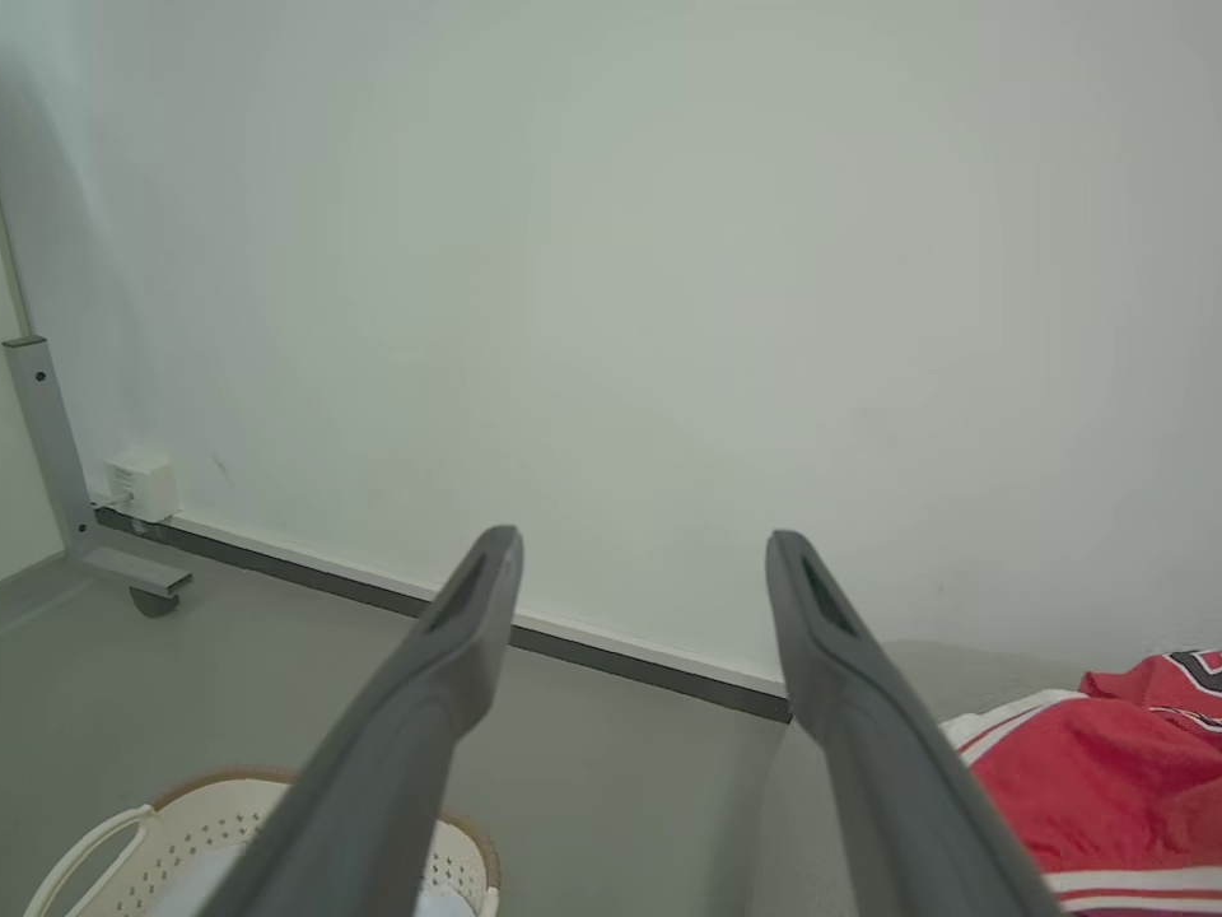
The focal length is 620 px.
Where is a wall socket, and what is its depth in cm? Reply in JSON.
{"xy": [140, 475], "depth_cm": 93.3}
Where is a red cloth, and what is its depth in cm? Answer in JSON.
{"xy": [1176, 797], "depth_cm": 25.0}
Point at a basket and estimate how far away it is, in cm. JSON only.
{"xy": [203, 819], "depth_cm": 50.0}
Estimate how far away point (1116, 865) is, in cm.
25.1
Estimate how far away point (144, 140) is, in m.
0.747
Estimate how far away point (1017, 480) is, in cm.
65.1
